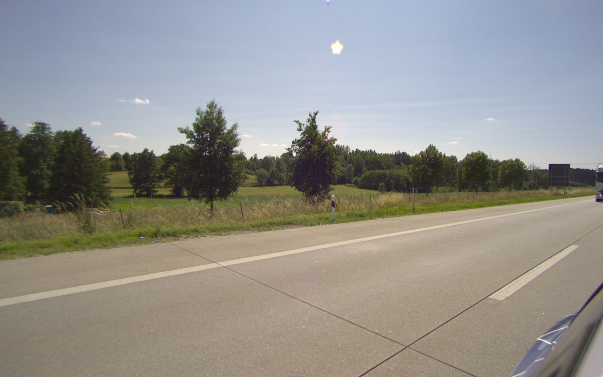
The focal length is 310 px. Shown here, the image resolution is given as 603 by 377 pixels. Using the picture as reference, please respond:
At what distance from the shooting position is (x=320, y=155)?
28.4 meters

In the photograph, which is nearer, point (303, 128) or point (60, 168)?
point (303, 128)

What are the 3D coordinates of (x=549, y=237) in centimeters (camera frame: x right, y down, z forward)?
(725, 147, 898)

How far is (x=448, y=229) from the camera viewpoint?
10.5 m

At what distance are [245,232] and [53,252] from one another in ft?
16.0

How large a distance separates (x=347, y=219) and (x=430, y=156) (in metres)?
34.4

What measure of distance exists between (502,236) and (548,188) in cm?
5397

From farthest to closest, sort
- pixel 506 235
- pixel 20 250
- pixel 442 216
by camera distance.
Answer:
pixel 442 216
pixel 506 235
pixel 20 250

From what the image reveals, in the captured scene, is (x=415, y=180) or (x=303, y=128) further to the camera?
(x=415, y=180)

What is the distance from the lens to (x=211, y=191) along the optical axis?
2186cm

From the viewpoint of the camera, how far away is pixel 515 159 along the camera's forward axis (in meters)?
64.3

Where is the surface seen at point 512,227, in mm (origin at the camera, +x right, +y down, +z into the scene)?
(7623, 1470, 11078)

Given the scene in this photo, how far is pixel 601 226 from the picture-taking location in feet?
38.9

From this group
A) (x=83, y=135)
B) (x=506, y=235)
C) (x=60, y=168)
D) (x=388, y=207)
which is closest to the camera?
(x=506, y=235)

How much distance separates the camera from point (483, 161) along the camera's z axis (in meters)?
50.7

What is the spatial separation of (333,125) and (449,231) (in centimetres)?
1987

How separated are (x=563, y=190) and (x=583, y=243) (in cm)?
5631

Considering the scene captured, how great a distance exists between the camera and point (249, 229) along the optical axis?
1109 centimetres

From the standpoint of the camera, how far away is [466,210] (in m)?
18.8

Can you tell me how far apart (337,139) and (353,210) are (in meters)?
12.6

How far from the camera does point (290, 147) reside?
2963 centimetres

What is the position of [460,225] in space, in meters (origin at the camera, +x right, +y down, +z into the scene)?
(6.21, 1.48, 11.87)

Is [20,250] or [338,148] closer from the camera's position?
[20,250]
